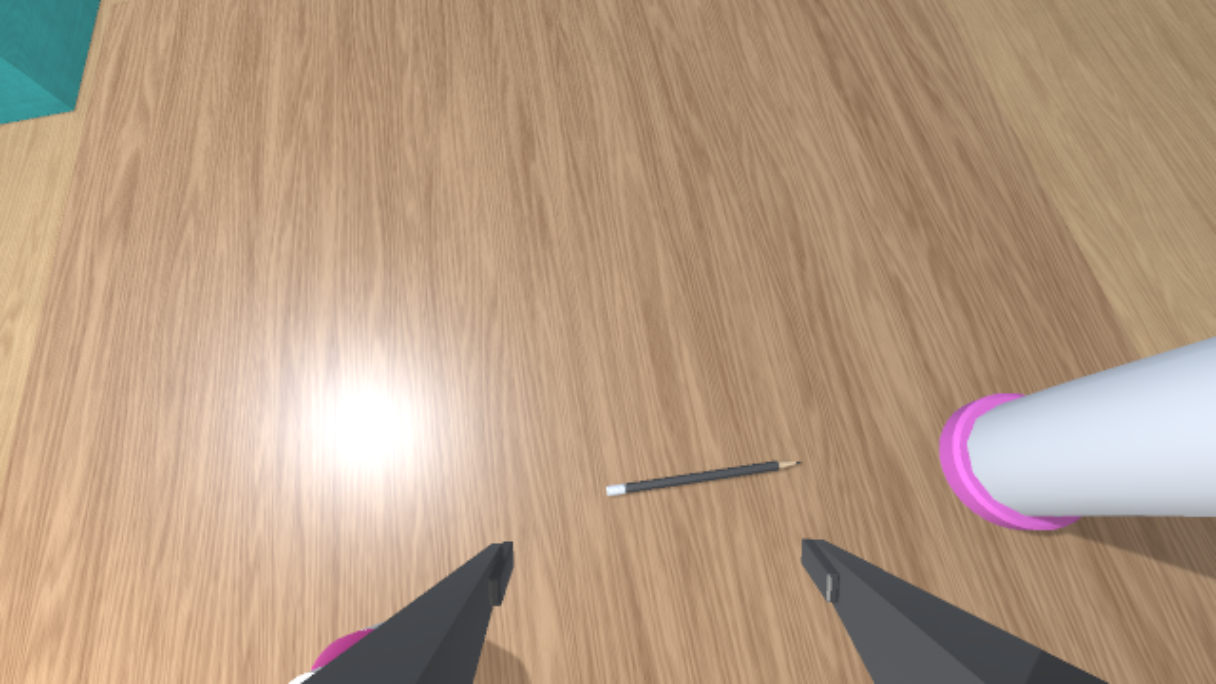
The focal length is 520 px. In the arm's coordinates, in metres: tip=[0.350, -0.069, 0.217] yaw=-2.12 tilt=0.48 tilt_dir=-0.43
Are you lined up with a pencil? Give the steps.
Pencil: at (698, 477)
Going straight down, the gripper lands at: (648, 535)
Error right in the image ~ 0.037 m
Error up in the image ~ 0.038 m
Image right, in the arm's axes = (cos(yaw), sin(yaw)) = (cos(-2.12), sin(-2.12)) = (-0.522, -0.853)
Image up, in the arm's axes = (-sin(yaw), cos(yaw)) = (0.853, -0.522)
Move = error right * image right + error up * image up = 0.037 * (-0.522, -0.853) + 0.038 * (0.853, -0.522) = (0.013, -0.051) m
New position = tip + move = (0.350, -0.069) + (0.013, -0.051) = (0.363, -0.120) m
Length of the move = sqrt(0.013**2 + (-0.051)**2) = 0.053 m
Lined up (within 0.02 m)? 0.053 >= 0.02, so no
